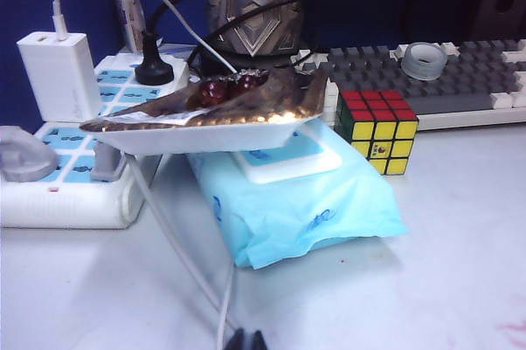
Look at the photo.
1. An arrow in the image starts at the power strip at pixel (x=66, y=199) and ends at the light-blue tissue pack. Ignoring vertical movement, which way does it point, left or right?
Right.
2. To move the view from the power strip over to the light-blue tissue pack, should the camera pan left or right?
Right.
